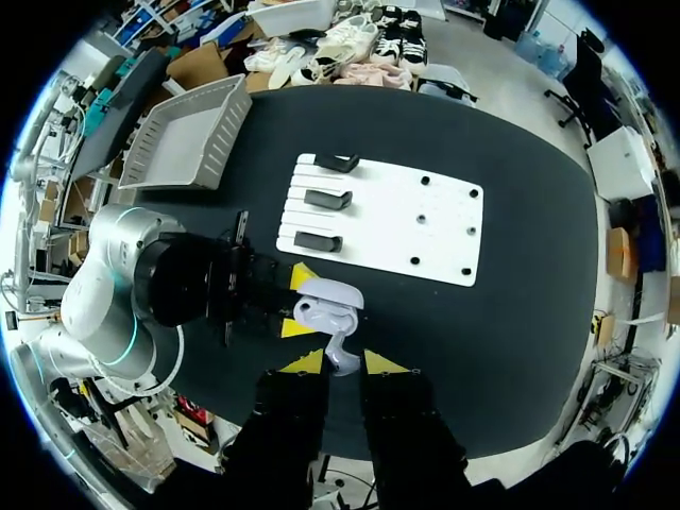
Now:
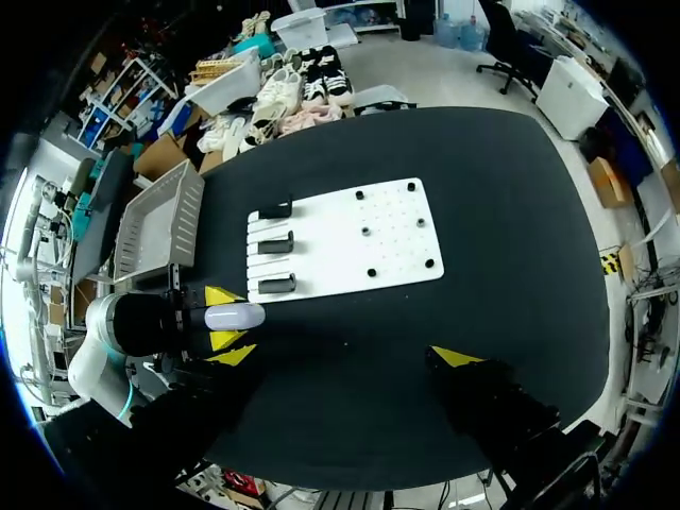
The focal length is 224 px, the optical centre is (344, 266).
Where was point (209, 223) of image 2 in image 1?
[248, 149]
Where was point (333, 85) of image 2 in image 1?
[409, 51]
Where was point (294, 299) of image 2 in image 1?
[330, 259]
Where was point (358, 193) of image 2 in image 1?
[424, 178]
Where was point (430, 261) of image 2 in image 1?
[468, 270]
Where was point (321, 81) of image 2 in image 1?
[399, 42]
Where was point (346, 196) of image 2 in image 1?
[412, 176]
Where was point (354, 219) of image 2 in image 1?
[413, 202]
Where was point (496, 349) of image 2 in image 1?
[488, 364]
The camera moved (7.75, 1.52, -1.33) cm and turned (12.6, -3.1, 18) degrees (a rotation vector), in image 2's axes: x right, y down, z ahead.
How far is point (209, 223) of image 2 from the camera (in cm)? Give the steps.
Same point in image 1: (248, 149)
Lens distortion: too large to triangulate
Estimated depth ~ 40.3 cm
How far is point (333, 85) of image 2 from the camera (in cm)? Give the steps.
Same point in image 1: (409, 51)
Lens distortion: too large to triangulate
Estimated depth ~ 65.3 cm
